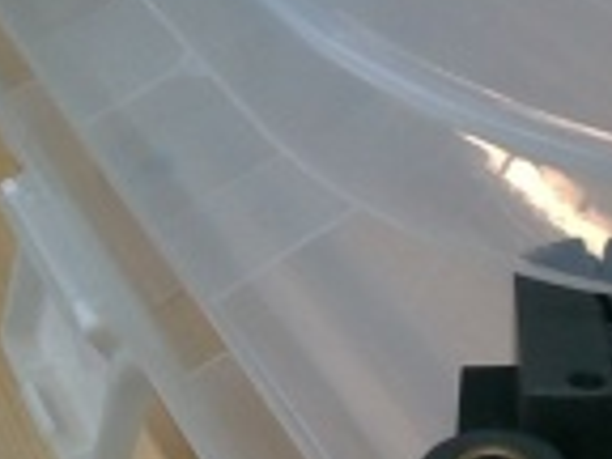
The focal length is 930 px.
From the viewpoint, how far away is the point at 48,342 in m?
0.274

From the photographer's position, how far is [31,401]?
0.270m

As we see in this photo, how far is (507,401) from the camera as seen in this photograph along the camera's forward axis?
0.286 feet

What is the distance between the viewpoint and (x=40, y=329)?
0.278 meters

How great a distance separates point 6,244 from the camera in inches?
15.73

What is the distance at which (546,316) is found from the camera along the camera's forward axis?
0.300 feet
